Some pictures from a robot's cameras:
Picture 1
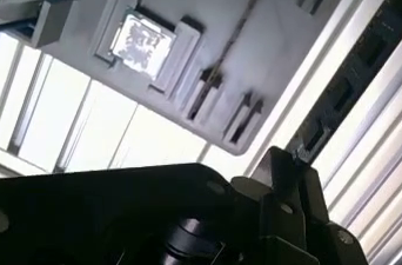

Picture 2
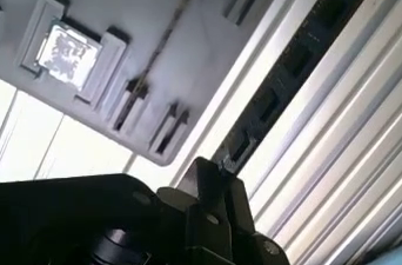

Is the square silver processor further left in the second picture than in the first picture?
yes

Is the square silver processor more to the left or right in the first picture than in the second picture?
right

